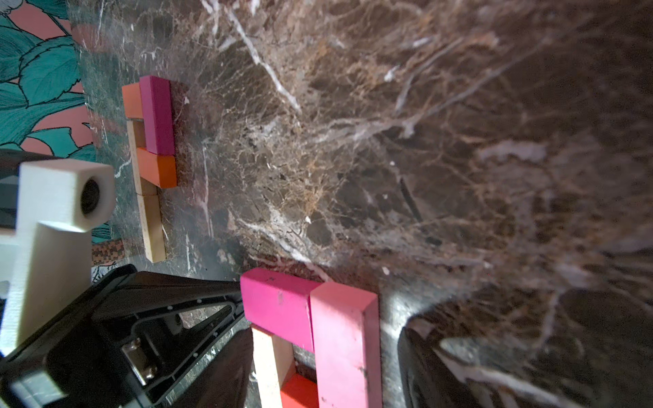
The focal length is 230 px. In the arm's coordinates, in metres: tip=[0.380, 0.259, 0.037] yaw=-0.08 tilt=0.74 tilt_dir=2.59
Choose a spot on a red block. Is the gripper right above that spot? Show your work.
Red block: pixel (300, 388)
Going straight down, the gripper lands at: (334, 331)
Gap right in the picture ≈ -0.032 m
Gap up in the picture ≈ -0.054 m
Picture right, in the arm's axes = (cos(yaw), sin(yaw)) = (cos(-0.08), sin(-0.08)) = (0.997, -0.080)
Picture up, in the arm's axes = (-sin(yaw), cos(yaw)) = (0.080, 0.997)
Move = gap right × picture right + gap up × picture up = -0.032 × (0.997, -0.080) + (-0.054) × (0.080, 0.997) = (-0.036, -0.051) m
New position = tip + move = (0.380, 0.259) + (-0.036, -0.051) = (0.344, 0.208) m
Distance to move = √((-0.036)² + (-0.051)²) = 0.062 m
Lined up (within 0.02 m)? 0.062 ≥ 0.02, so no
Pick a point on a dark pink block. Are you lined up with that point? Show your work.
Dark pink block: pixel (155, 87)
Going straight down, the gripper lands at: (334, 331)
Gap right in the picture ≈ -0.186 m
Gap up in the picture ≈ 0.130 m
Picture right, in the arm's axes = (cos(yaw), sin(yaw)) = (cos(-0.08), sin(-0.08)) = (0.997, -0.080)
Picture up, in the arm's axes = (-sin(yaw), cos(yaw)) = (0.080, 0.997)
Move = gap right × picture right + gap up × picture up = -0.186 × (0.997, -0.080) + 0.130 × (0.080, 0.997) = (-0.175, 0.144) m
New position = tip + move = (0.380, 0.259) + (-0.175, 0.144) = (0.205, 0.403) m
Distance to move = √((-0.175)² + 0.144²) = 0.227 m
Lined up (within 0.02 m)? 0.227 ≥ 0.02, so no
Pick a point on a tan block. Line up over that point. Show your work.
Tan block: pixel (148, 201)
Going straight down, the gripper lands at: (334, 331)
Gap right in the picture ≈ -0.263 m
Gap up in the picture ≈ 0.032 m
Picture right, in the arm's axes = (cos(yaw), sin(yaw)) = (cos(-0.08), sin(-0.08)) = (0.997, -0.080)
Picture up, in the arm's axes = (-sin(yaw), cos(yaw)) = (0.080, 0.997)
Move = gap right × picture right + gap up × picture up = -0.263 × (0.997, -0.080) + 0.032 × (0.080, 0.997) = (-0.260, 0.053) m
New position = tip + move = (0.380, 0.259) + (-0.260, 0.053) = (0.120, 0.312) m
Distance to move = √((-0.260)² + 0.053²) = 0.265 m
Lined up before moving (within 0.02 m)? 0.265 ≥ 0.02, so no
